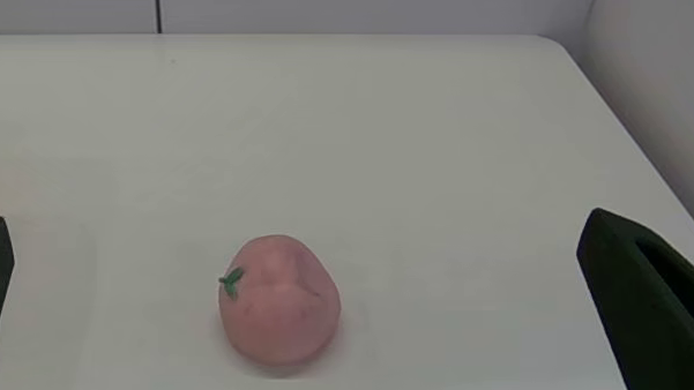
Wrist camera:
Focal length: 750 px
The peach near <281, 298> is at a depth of 44.2 centimeters.
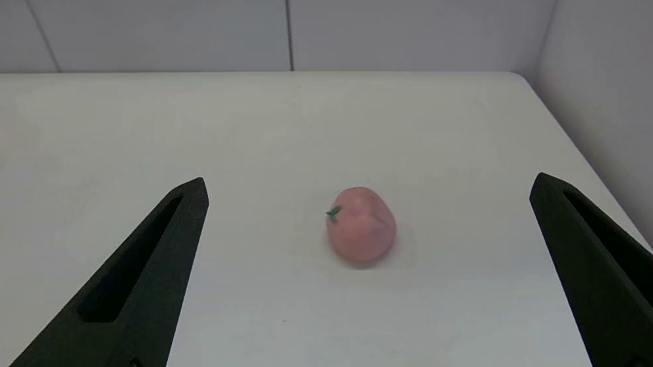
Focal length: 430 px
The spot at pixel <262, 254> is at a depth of 46.8 centimeters.
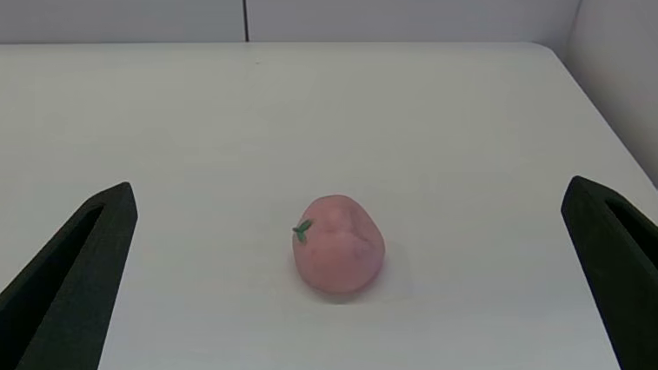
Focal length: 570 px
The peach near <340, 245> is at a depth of 44.3 centimeters.
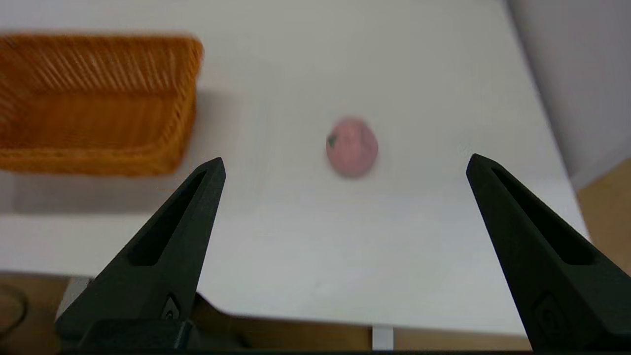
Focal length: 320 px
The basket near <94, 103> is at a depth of 53.6 centimeters.
